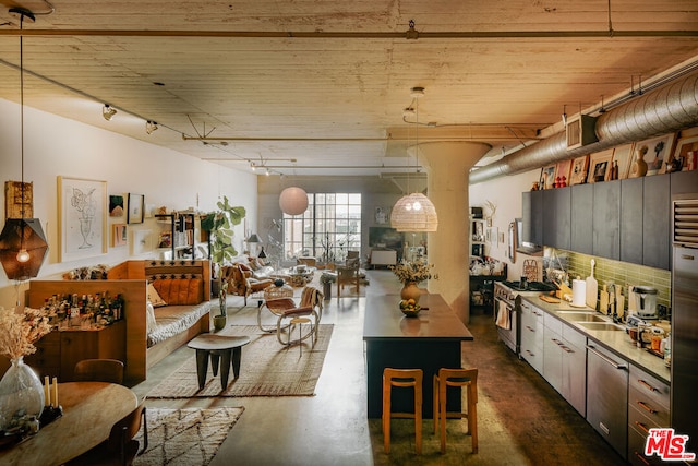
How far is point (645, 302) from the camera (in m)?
3.91
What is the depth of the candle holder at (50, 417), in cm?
278.5
